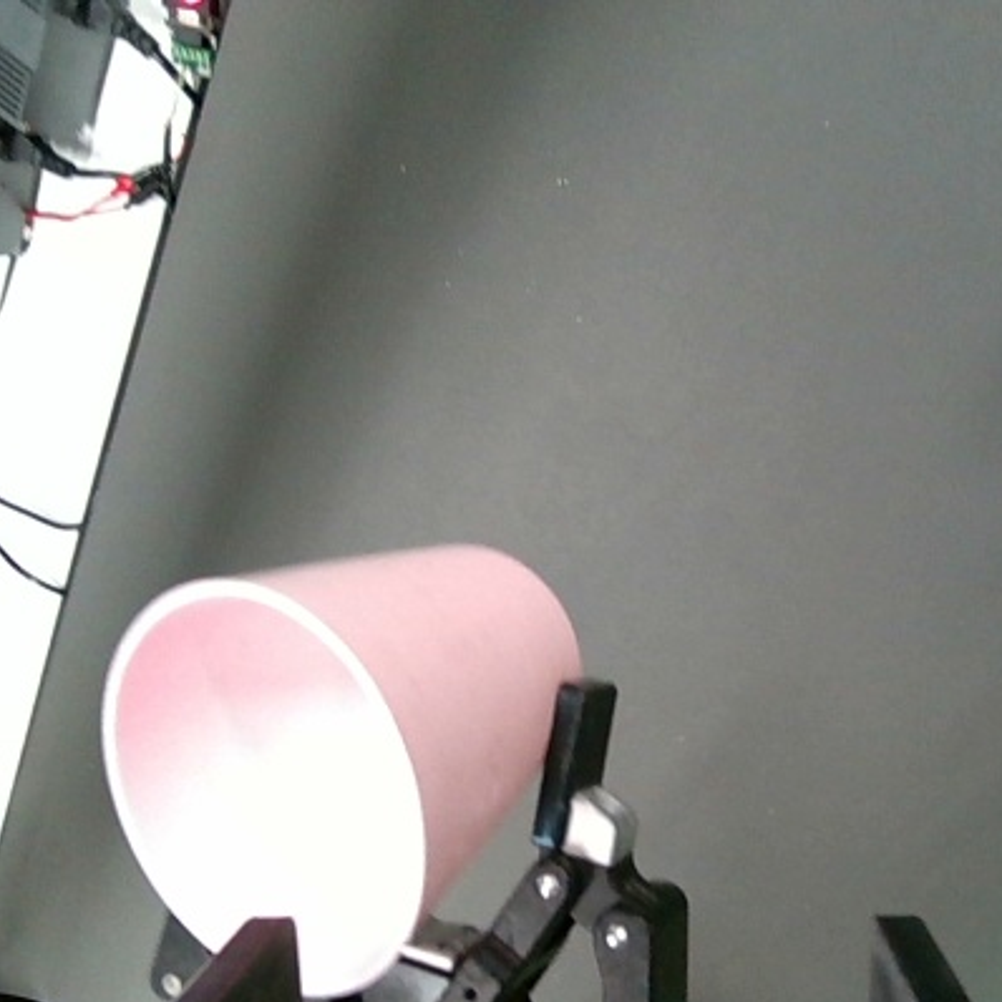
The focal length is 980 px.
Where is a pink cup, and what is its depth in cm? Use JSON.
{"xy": [326, 728], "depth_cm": 25.1}
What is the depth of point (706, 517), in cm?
63.7
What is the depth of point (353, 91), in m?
0.598
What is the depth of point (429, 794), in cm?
19.6
